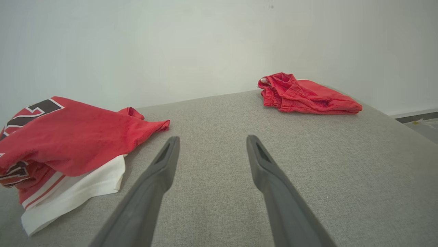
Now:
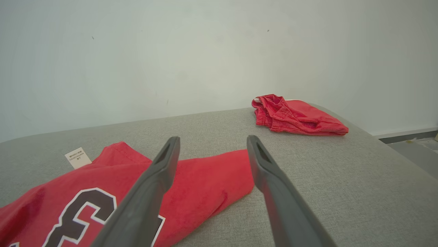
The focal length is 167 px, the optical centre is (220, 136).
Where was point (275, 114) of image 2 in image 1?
[285, 92]
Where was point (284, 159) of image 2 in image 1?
[297, 139]
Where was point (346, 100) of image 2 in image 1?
[354, 81]
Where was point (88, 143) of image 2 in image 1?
hidden
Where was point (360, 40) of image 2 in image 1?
[370, 15]
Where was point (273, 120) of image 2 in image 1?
[283, 100]
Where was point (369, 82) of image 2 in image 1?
[378, 60]
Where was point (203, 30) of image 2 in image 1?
[203, 8]
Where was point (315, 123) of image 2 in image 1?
[327, 101]
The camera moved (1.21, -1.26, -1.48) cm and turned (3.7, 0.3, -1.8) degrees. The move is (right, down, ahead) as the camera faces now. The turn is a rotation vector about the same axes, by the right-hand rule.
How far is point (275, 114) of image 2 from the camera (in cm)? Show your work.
Same point in image 1: (285, 92)
Lens distortion: small
Corrected for the turn = (285, 92) rotated by (-3.7, -0.3, 1.8) degrees = (284, 105)
Shift in x = 284 - 275 = 9 px, too small to triangulate
Estimated depth ≈ 32.7 cm
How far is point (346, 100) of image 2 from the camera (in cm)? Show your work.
Same point in image 1: (354, 81)
Lens distortion: small
Corrected for the turn = (354, 81) rotated by (-3.7, -0.3, 1.8) degrees = (352, 97)
Shift in x = 352 - 346 = 6 px, too small to triangulate
Estimated depth ≈ 67.2 cm
